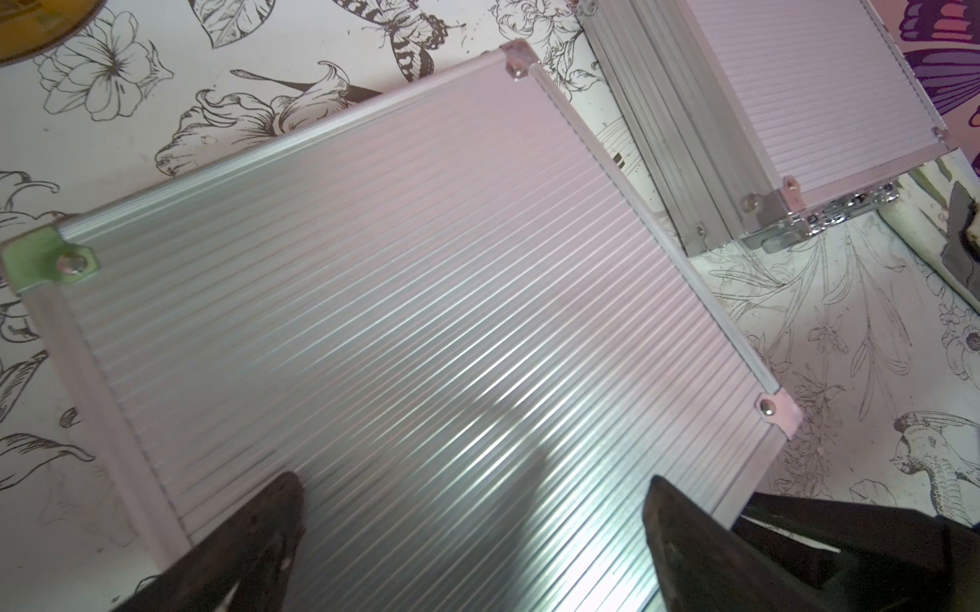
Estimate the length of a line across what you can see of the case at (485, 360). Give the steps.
True size ≈ 21.2 cm
Opposite edges: (125, 503), (698, 277)
Size in the image = √((698 − 125)² + (503 − 277)²) = 616 px
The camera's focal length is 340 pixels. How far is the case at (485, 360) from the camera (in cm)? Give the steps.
Distance = focal length × true size ÷ size in the image = 340 × 21.2 ÷ 616 = 11.7 cm
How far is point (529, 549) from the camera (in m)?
0.11
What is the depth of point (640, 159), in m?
0.26
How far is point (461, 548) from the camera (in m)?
0.10
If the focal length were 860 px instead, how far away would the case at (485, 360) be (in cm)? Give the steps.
Distance = focal length × true size ÷ size in the image = 860 × 21.2 ÷ 616 = 29.6 cm
